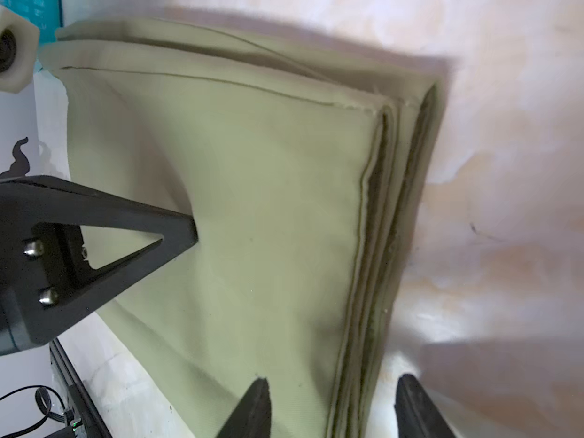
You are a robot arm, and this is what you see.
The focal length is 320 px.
### How far is the surface at (371, 266) from the surface at (533, 244)? Answer in mm.
Roughly 46mm

### Give the depth of the surface at (371, 266) relative to the camera. Answer in mm.
Roughly 101mm

### I'd like the distance from the camera to the surface at (310, 144). Answer in mm.
Roughly 107mm

### Tell me the distance between the surface at (310, 144) and the surface at (557, 135). Answer in mm.
Roughly 69mm

### distance the surface at (357, 81) and the surface at (236, 9)
Answer in mm.
Roughly 84mm

### How far is the surface at (557, 135) from me, looking through this camera? Answer in mm.
Roughly 66mm

### quick check: the surface at (236, 9) or the surface at (80, 392) closer to cam?
The surface at (236, 9)

### Identify the one closer to the camera: the surface at (533, 244) or the surface at (357, 81).
The surface at (533, 244)

